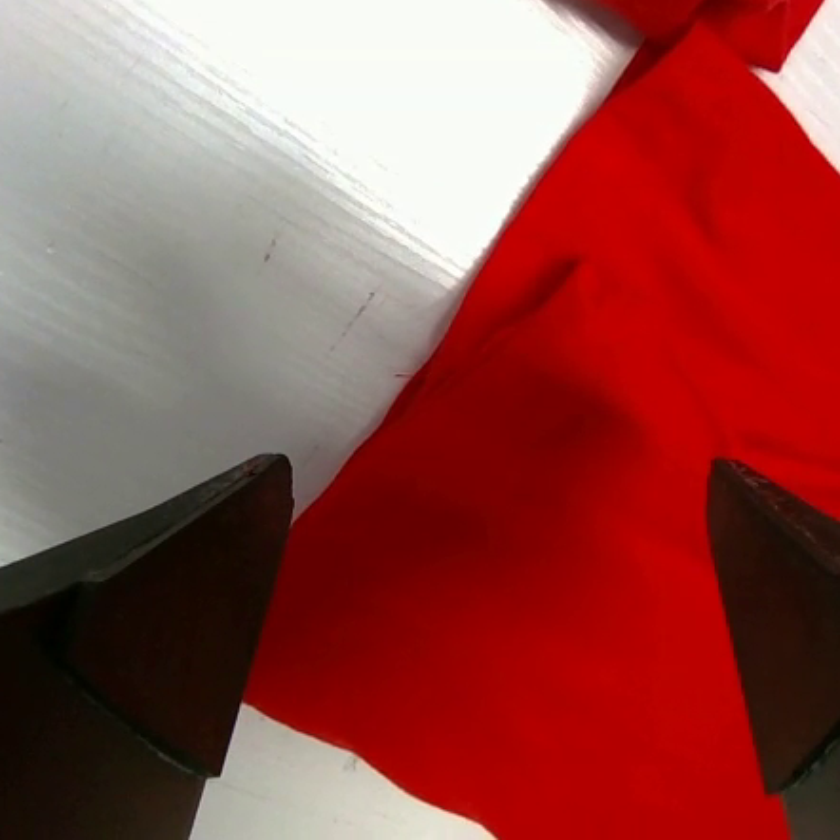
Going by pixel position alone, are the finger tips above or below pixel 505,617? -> above
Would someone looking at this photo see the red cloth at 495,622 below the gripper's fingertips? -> yes
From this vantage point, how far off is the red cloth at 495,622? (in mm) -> 213
